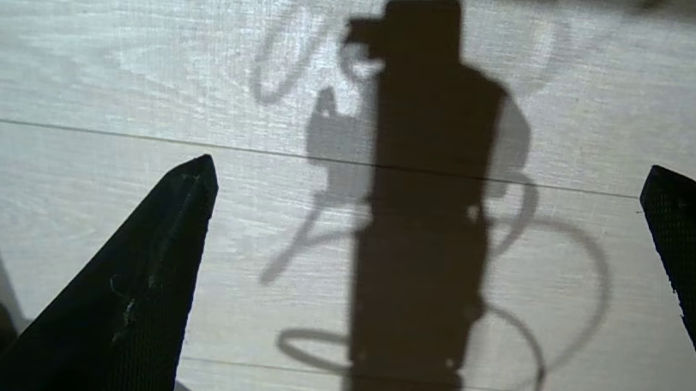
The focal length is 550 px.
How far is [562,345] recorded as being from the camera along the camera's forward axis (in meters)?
0.447

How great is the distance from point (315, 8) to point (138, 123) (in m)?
0.145

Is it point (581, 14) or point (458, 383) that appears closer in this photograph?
point (581, 14)

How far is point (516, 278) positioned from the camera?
16.56 inches

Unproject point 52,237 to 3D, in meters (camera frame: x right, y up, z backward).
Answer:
(-0.223, -0.032, -0.434)

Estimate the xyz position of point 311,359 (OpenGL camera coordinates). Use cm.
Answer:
(-3.0, -14.0, -47.1)

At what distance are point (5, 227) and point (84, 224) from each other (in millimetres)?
61

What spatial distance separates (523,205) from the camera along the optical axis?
15.49 inches

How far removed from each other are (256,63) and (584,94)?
0.216 m

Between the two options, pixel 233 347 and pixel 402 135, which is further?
pixel 233 347

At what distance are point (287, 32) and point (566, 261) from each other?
26.3 centimetres

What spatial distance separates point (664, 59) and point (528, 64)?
0.089 meters

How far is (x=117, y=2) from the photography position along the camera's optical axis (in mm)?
353

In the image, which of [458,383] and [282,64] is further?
[458,383]

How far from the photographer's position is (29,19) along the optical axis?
361mm

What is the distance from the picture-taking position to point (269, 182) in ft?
1.313

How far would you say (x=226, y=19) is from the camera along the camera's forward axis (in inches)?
13.87

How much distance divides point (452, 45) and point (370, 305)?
213 mm

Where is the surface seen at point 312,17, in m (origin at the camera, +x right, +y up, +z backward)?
(-0.022, 0.111, -0.348)

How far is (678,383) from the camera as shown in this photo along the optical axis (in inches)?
17.96

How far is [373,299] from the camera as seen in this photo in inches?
17.28
